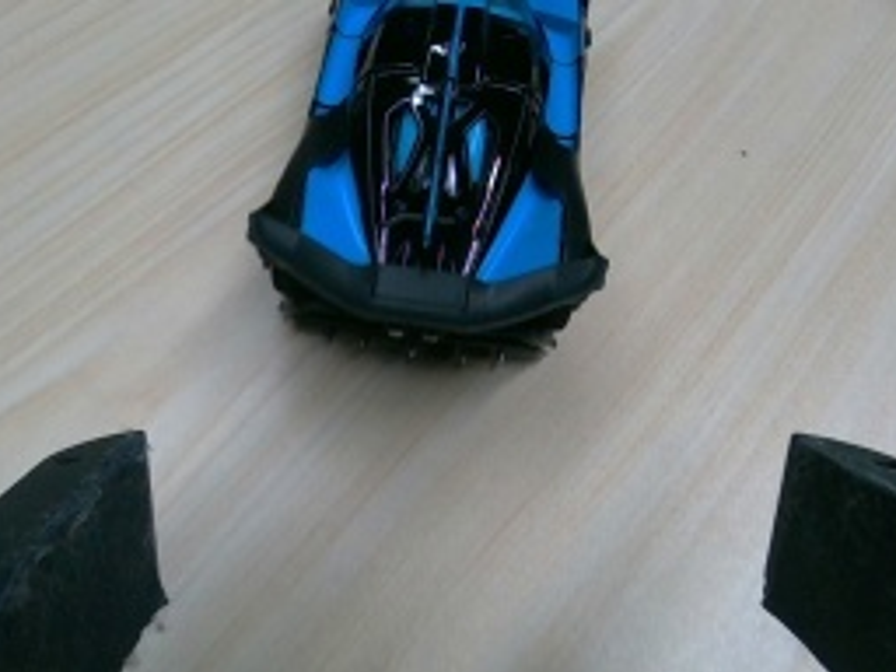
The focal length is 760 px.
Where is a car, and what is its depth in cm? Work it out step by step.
Location: (428, 253)
Edge pixels: (281, 180), (579, 180)
Size in pixels = 579 − 281 = 298 px
True size ≈ 6.3 cm
Depth = focal length × true size ÷ size in pixels = 760 × 6.3 ÷ 298 = 16.1 cm
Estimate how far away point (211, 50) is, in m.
0.219
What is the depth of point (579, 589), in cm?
14.7
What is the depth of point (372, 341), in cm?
17.2
